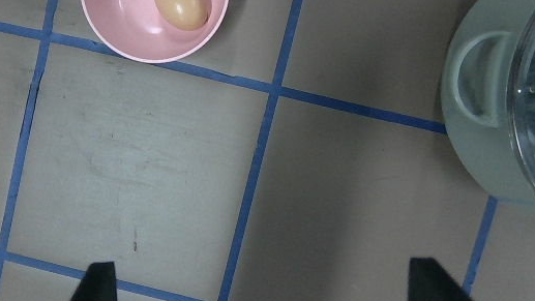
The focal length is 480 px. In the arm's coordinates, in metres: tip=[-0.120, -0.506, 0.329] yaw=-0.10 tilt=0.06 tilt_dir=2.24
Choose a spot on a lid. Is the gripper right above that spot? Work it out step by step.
Lid: at (530, 74)
Going straight down, the gripper lands at: (248, 137)
Gap right in the image ~ 0.213 m
Gap up in the image ~ 0.063 m
Image right, in the arm's axes = (cos(yaw), sin(yaw)) = (cos(-0.10), sin(-0.10)) = (0.995, -0.100)
Image up, in the arm's axes = (-sin(yaw), cos(yaw)) = (0.100, 0.995)
Move = gap right * image right + gap up * image up = 0.213 * (0.995, -0.100) + 0.063 * (0.100, 0.995) = (0.218, 0.041) m
Target = tip + move = (-0.120, -0.506) + (0.218, 0.041) = (0.098, -0.465) m
Length of the move = sqrt(0.218**2 + 0.041**2) = 0.222 m
Lined up (within 0.02 m)? 0.222 >= 0.02, so no
